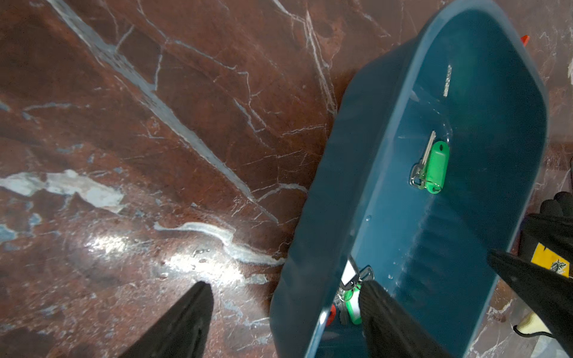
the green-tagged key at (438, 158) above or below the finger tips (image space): above
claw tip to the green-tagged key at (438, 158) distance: 19 cm
